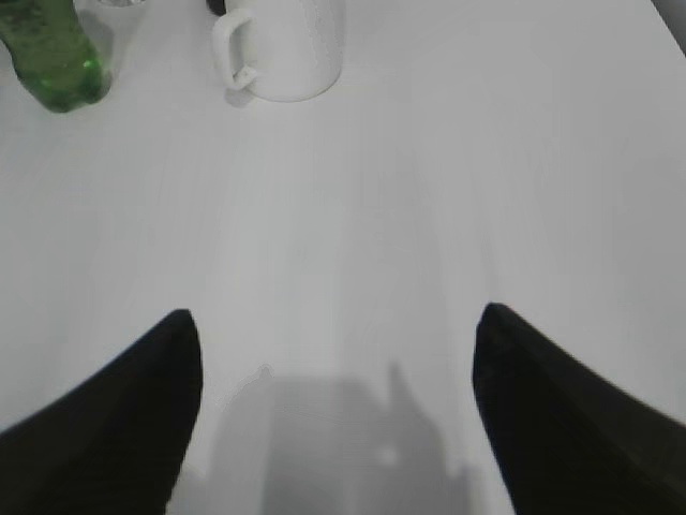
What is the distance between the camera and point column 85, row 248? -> roughly 32.1 cm
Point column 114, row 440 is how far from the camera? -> roughly 7.7 cm
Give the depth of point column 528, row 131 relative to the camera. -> roughly 37.1 cm
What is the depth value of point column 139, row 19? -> roughly 46.2 cm
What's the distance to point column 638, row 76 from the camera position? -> roughly 40.2 cm
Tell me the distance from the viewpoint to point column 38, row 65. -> roughly 35.3 cm
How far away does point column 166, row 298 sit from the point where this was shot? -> roughly 29.9 cm
